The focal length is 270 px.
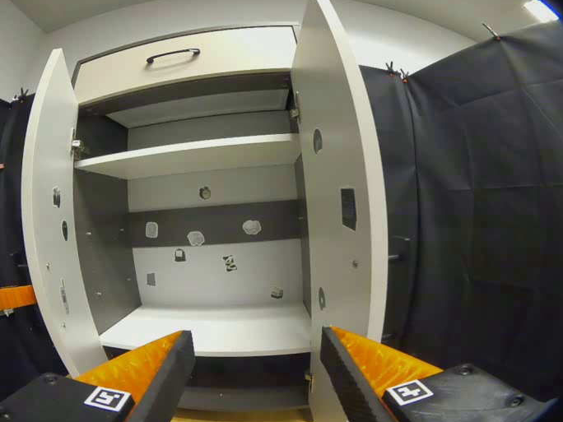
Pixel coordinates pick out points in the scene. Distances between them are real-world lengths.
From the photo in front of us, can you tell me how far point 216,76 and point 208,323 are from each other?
2.150ft

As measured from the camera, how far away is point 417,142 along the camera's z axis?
1.128 m

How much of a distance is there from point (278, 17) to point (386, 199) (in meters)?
1.274

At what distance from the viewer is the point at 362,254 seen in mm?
216

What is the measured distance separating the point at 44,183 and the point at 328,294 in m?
0.468

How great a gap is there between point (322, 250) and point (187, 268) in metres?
0.514

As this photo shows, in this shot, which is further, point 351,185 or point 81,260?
point 81,260

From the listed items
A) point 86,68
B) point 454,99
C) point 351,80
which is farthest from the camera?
point 454,99

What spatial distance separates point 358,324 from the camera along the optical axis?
0.222 metres

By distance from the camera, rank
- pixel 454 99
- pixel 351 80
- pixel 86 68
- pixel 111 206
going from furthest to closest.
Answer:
pixel 454 99, pixel 111 206, pixel 86 68, pixel 351 80

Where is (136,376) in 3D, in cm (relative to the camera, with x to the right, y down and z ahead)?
(-6.0, 8.2, 7.9)

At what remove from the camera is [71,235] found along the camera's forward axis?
390 millimetres

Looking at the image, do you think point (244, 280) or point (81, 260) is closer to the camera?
point (81, 260)

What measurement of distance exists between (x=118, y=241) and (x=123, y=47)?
580 millimetres

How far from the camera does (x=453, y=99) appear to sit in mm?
894

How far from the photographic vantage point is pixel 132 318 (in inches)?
23.09

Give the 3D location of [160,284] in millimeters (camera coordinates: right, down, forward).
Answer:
(-370, 258, 723)

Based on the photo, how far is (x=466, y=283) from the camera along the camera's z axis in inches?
33.79

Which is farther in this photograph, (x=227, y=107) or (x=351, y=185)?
(x=227, y=107)

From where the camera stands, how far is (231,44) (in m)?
0.449

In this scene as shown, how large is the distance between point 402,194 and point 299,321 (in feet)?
2.649

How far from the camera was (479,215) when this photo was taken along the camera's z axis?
82.8cm

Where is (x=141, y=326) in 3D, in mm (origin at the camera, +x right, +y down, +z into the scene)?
(-349, 338, 546)
